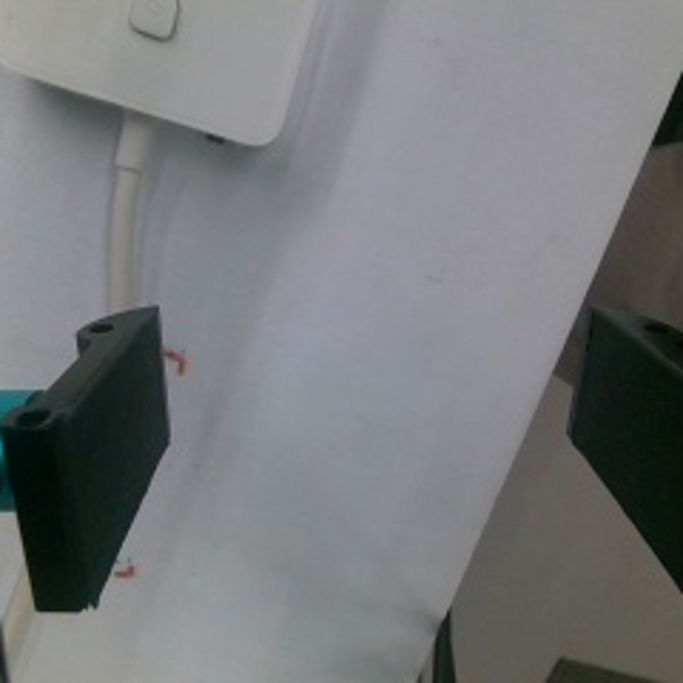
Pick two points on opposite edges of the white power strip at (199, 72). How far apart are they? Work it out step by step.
Actual size ≈ 7.8 cm
Edge pixels: (21, 72), (297, 72)
Apparent size = 297 - 21 = 276 px
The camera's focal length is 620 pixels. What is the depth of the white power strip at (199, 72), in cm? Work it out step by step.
Distance from the camera = focal length · actual size / apparent size = 620 · 7.8 / 276 = 17.5 cm
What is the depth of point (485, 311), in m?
0.239
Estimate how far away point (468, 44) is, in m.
0.211
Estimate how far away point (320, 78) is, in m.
0.209
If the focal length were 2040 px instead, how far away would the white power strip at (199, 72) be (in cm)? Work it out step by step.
Distance from the camera = focal length · actual size / apparent size = 2040 · 7.8 / 276 = 57.7 cm
